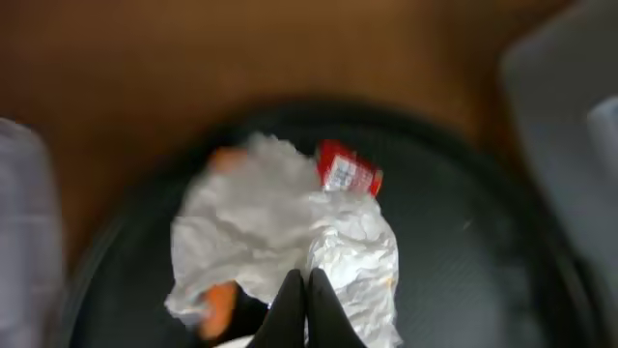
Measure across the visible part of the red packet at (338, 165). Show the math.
True size ~ 4.7 cm
Endpoints: (316, 162), (381, 171)
Apparent size = sqrt((381 - 316)**2 + (171 - 162)**2) = 66 px
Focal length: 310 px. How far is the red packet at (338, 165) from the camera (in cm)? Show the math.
Depth = focal length * true size / apparent size = 310 * 4.7 / 66 = 22.1 cm
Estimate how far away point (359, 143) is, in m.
0.23
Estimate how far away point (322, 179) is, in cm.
20.9
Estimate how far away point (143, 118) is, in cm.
22.5
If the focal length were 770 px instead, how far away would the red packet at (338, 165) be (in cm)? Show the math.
Depth = focal length * true size / apparent size = 770 * 4.7 / 66 = 54.8 cm
